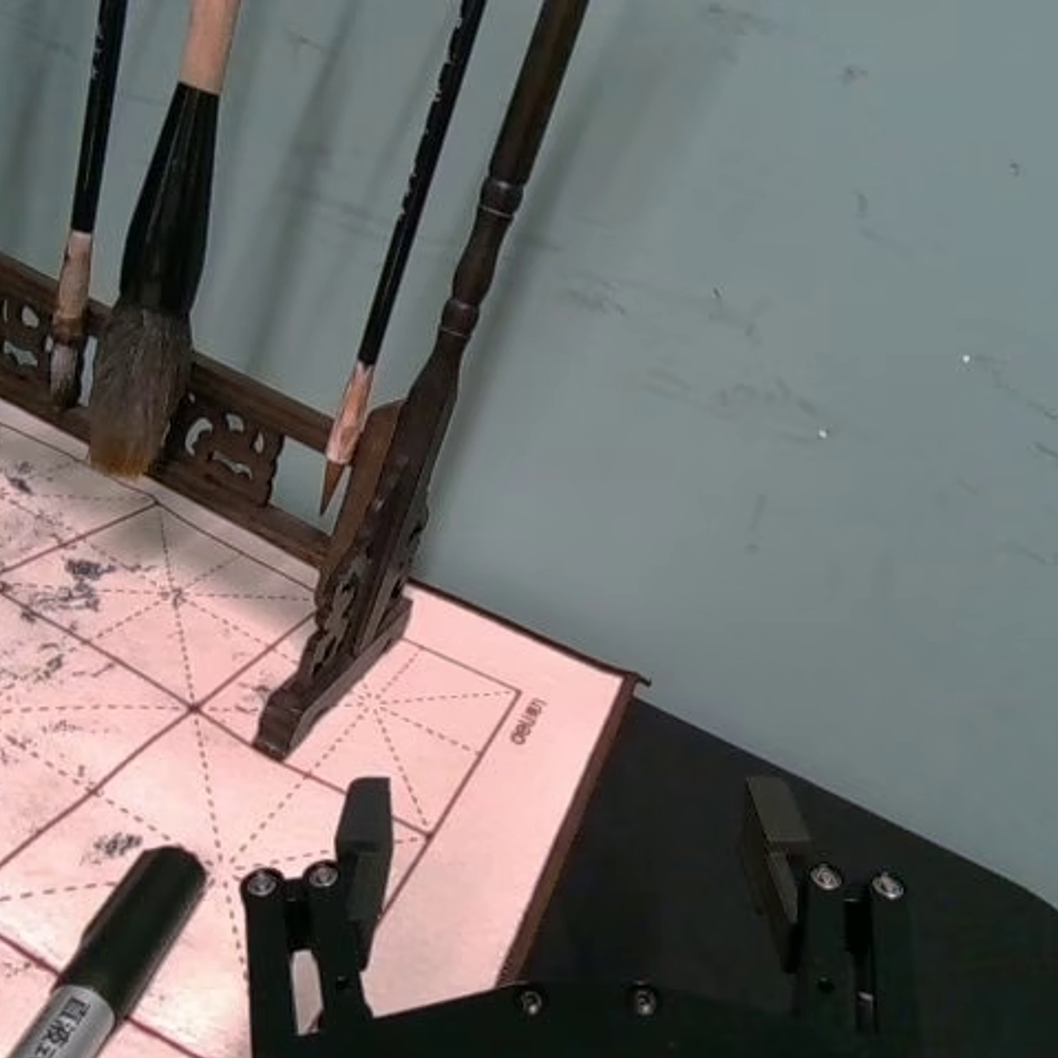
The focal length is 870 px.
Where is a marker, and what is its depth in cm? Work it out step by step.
Location: (127, 939)
Edge pixels: (81, 944), (147, 984)
Size in pixels = sqrt((147 - 81)^2 + (984 - 944)^2) = 77 px
Actual size ≈ 1.9 cm
Distance from the camera = focal length * actual size / size in pixels = 870 * 1.9 / 77 = 21.5 cm
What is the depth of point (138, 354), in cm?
29.9
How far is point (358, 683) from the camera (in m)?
0.361
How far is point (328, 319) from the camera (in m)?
0.418
